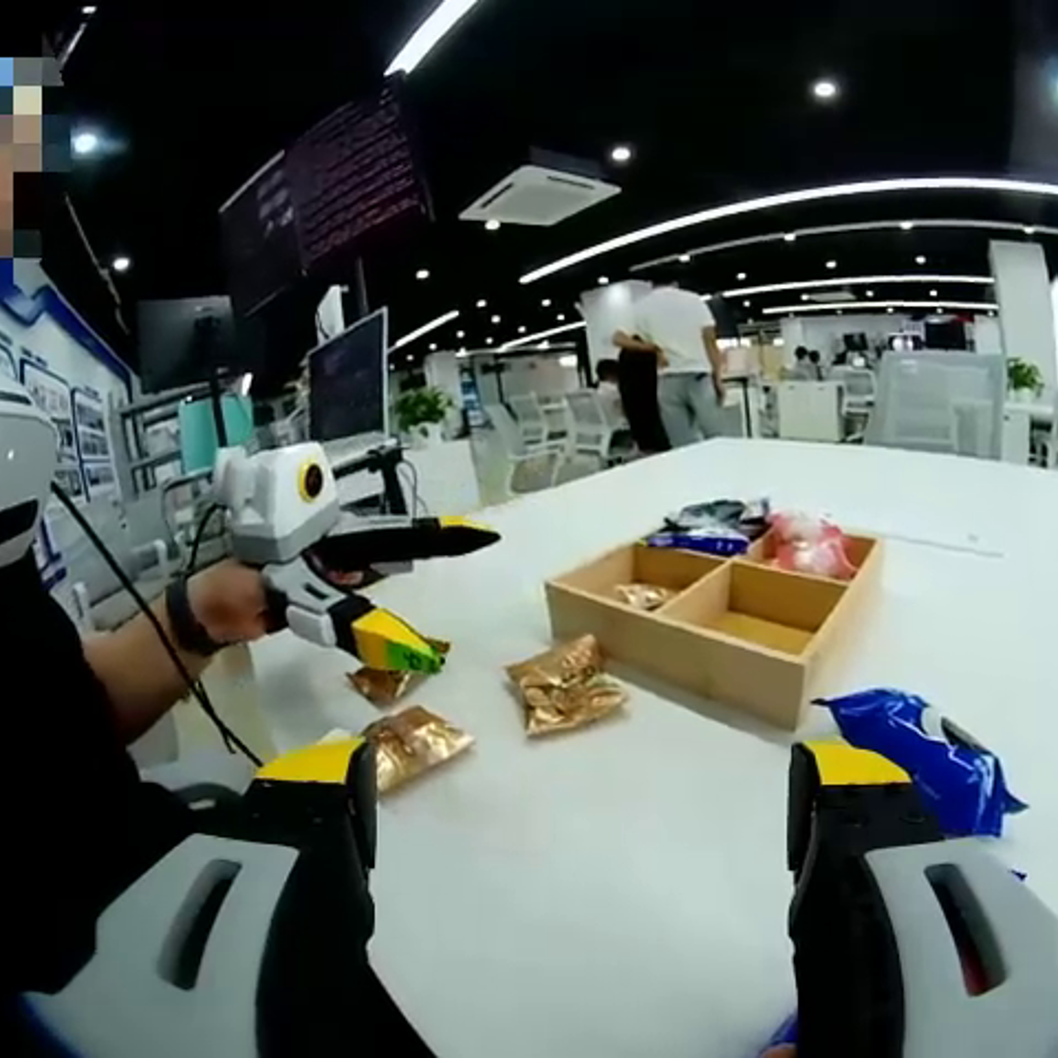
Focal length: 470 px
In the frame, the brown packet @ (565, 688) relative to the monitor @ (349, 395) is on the right.
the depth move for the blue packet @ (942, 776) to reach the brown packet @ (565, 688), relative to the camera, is farther
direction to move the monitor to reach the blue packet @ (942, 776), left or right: right
